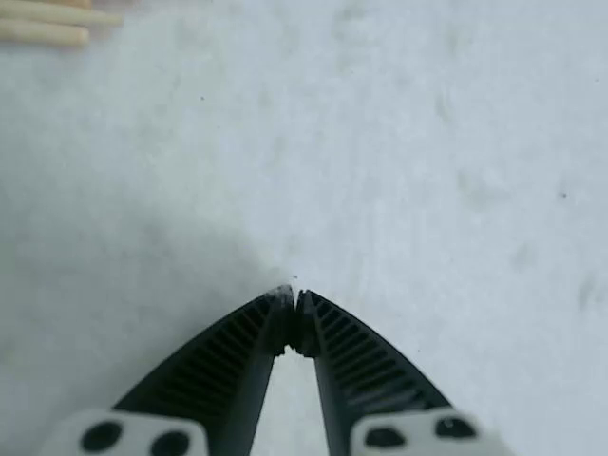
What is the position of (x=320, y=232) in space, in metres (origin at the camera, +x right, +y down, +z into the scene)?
(0.001, 0.001, 0.155)

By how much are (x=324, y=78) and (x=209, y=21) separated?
42 mm

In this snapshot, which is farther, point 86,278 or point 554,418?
point 554,418

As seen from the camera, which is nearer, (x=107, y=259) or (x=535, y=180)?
(x=107, y=259)

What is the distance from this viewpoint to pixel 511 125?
0.180m

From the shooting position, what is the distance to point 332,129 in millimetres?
153

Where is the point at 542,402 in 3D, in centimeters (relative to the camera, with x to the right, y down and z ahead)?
(9.9, 7.6, 18.9)

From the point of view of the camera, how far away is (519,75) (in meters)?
0.179

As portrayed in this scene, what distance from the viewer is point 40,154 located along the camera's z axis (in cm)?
12.7

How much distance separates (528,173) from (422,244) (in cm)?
5.9

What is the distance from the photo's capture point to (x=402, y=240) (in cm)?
16.4

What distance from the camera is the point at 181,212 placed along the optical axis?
14.0 cm

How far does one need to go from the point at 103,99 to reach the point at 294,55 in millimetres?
63

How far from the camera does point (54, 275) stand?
128 mm

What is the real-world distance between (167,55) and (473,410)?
0.176 metres

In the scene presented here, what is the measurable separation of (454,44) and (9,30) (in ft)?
0.490

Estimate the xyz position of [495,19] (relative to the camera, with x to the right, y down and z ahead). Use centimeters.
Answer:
(7.3, -8.5, 17.6)

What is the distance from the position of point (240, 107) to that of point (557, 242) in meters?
0.148

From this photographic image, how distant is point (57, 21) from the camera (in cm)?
12.5

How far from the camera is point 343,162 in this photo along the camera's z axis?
0.509 feet
